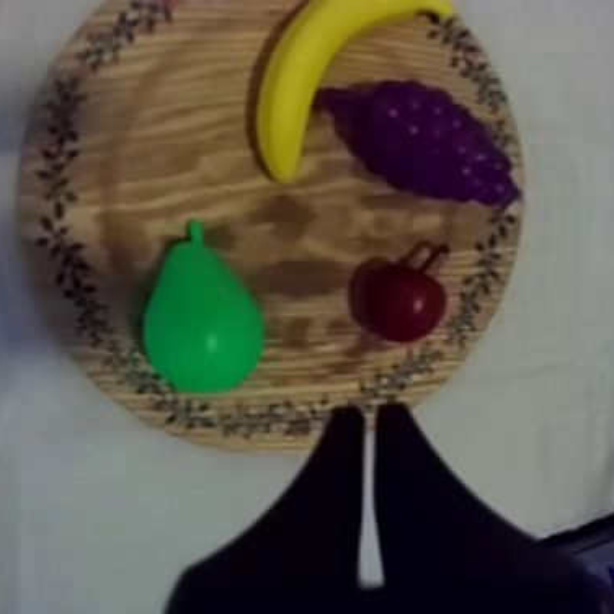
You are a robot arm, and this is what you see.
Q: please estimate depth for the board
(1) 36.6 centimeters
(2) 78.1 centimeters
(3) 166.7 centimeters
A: (1)
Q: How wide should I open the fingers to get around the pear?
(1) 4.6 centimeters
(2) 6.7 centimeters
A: (2)
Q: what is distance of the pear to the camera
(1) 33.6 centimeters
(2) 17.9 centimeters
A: (1)
